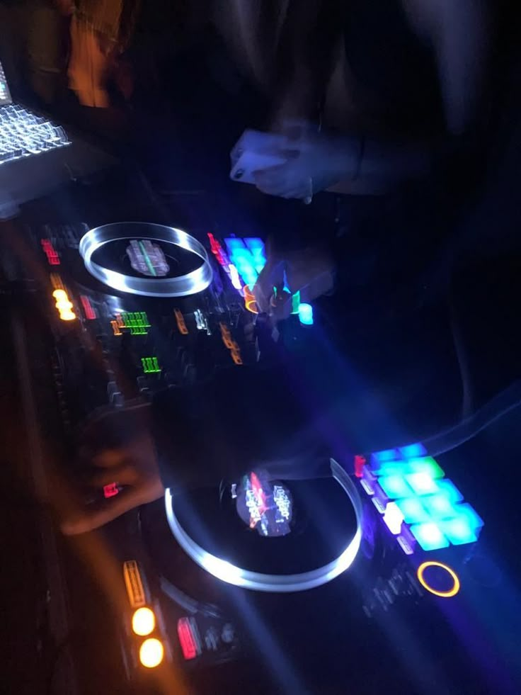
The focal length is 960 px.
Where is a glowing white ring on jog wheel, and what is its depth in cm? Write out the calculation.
Pixel: (272, 579)
Opposite edges: (193, 560), (360, 541)
Size in pixels = sqrt((360 - 193)^2 + (560 - 541)^2) = 168 px
True size ≈ 13.0 cm
Distance = focal length * true size / size in pixels = 960 * 13.0 / 168 = 74.3 cm
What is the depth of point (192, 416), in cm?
84.4
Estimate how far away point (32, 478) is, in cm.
76.5
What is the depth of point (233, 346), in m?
0.93
